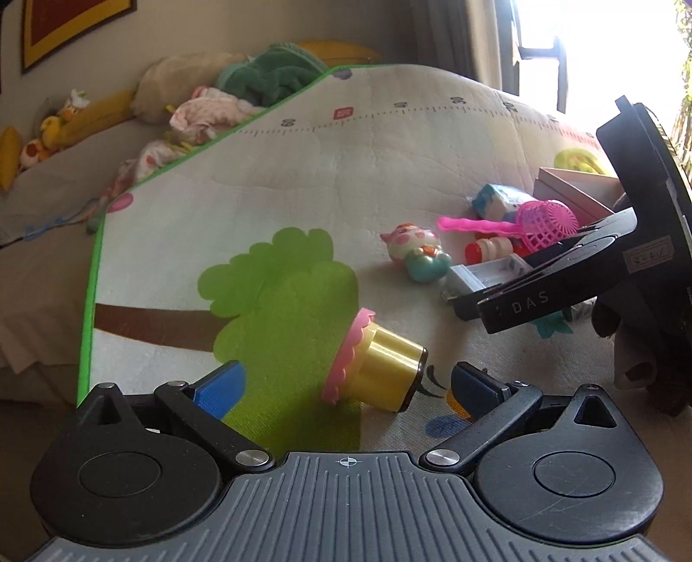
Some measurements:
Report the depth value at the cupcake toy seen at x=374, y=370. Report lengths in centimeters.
15.0cm
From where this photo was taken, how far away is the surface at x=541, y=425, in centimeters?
7.7cm
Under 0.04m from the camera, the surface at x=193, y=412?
No
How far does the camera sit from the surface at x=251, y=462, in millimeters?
60mm
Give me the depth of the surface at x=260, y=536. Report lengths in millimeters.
40mm
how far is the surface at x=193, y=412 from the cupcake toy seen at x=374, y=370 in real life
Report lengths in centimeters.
9.2cm
